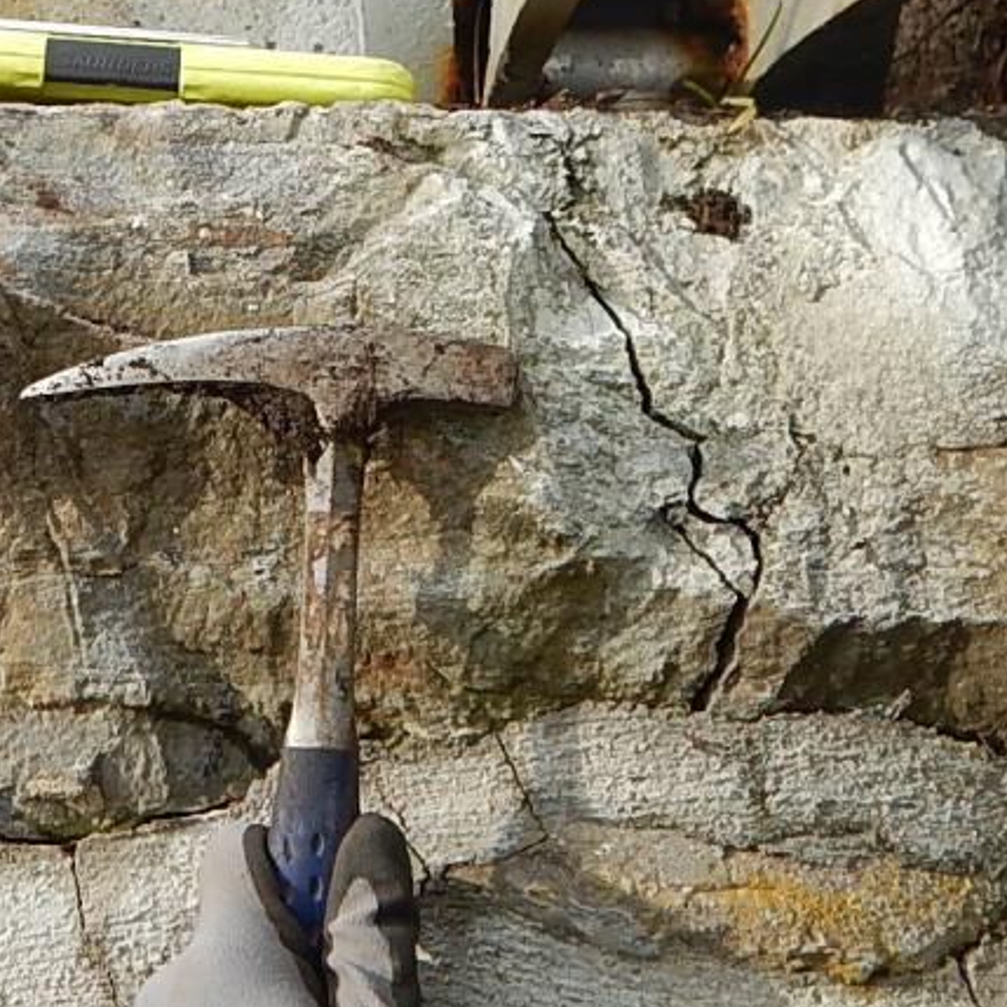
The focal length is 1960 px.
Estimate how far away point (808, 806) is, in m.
0.73
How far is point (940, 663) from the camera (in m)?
0.73
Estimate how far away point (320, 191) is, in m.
0.78
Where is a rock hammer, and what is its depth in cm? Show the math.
Position in the image: (332, 451)
Opposite edges: (308, 329), (318, 935)
Apparent span = sqrt((318 - 308)^2 + (935 - 329)^2) = 606 px
Actual span: about 22.0 cm
Depth = focal length * actual span / apparent span = 1960 * 22.0 / 606 = 71.2 cm
